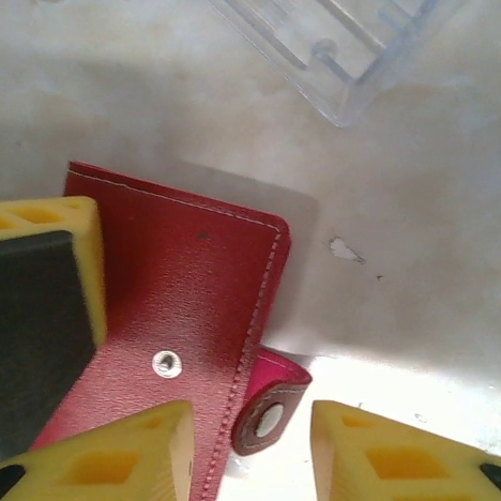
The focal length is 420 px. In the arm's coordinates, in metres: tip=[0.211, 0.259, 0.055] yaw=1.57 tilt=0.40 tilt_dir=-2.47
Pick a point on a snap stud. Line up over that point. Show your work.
Snap stud: at (166, 365)
Going straight down, the gripper lands at: (266, 392)
Error right in the image: about -0.036 m
Error up in the image: about -0.003 m
Image right, in the arm's axes = (cos(yaw), sin(yaw)) = (cos(1.57), sin(1.57)) = (0.001, 1.000)
Image up, in the arm's axes = (-sin(yaw), cos(yaw)) = (-1.000, 0.001)
Move = error right * image right + error up * image up = -0.036 * (0.001, 1.000) + (-0.003) * (-1.000, 0.001) = (0.003, -0.036) m
New position = tip + move = (0.211, 0.259) + (0.003, -0.036) = (0.214, 0.223) m
Distance to move = sqrt(0.003^2 + (-0.036)^2) = 0.036 m
Lined up to begin with (within 0.02 m)? 0.036 >= 0.02, so no
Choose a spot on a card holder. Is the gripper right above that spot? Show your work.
Card holder: at (191, 289)
Going straight down, the gripper lands at: (266, 392)
Error right in the image: about -0.027 m
Error up in the image: about 0.022 m
Image right, in the arm's axes = (cos(yaw), sin(yaw)) = (cos(1.57), sin(1.57)) = (0.001, 1.000)
Image up, in the arm's axes = (-sin(yaw), cos(yaw)) = (-1.000, 0.001)
Move = error right * image right + error up * image up = -0.027 * (0.001, 1.000) + 0.022 * (-1.000, 0.001) = (-0.022, -0.027) m
New position = tip + move = (0.211, 0.259) + (-0.022, -0.027) = (0.189, 0.232) m
Distance to move = sqrt((-0.022)^2 + (-0.027)^2) = 0.035 m
Lined up (within 0.02 m)? 0.035 >= 0.02, so no
